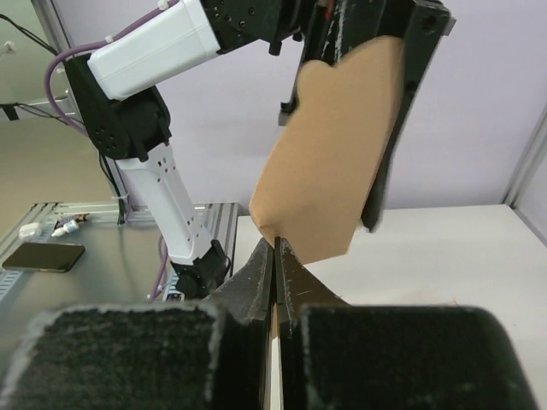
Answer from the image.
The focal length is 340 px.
the phone at (44, 254) camera depth: 0.764 metres
the spot at pixel (380, 149) range from camera: 0.176 metres
the spot at pixel (157, 147) vs the spot at pixel (244, 332) farther: The spot at pixel (157, 147)
depth at the spot at pixel (449, 222): 0.819 metres
